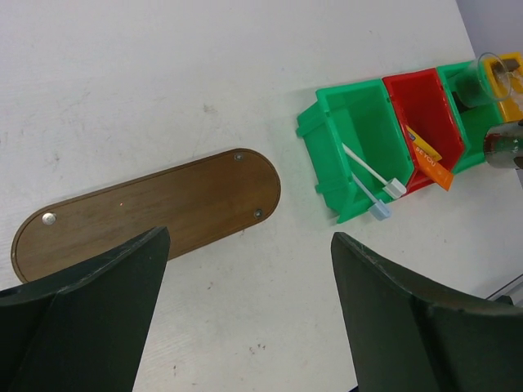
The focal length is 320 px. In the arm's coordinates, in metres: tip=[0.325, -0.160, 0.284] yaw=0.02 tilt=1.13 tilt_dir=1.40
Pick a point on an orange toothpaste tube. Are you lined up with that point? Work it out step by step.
Orange toothpaste tube: at (429, 167)
Spot straight below the gripper: (176, 253)
Error right in the picture ~ 0.373 m
Error up in the picture ~ 0.144 m
Picture right, in the arm's axes = (cos(yaw), sin(yaw)) = (cos(0.02), sin(0.02)) = (1.000, 0.020)
Picture up, in the arm's axes = (-sin(yaw), cos(yaw)) = (-0.020, 1.000)
Move = error right * picture right + error up * picture up = 0.373 * (1.000, 0.020) + 0.144 * (-0.020, 1.000) = (0.370, 0.151) m
New position = tip + move = (0.325, -0.160) + (0.370, 0.151) = (0.695, -0.009) m
Length of the move = sqrt(0.370**2 + 0.151**2) = 0.400 m
Lined up (within 0.02 m)? 0.400 >= 0.02, so no
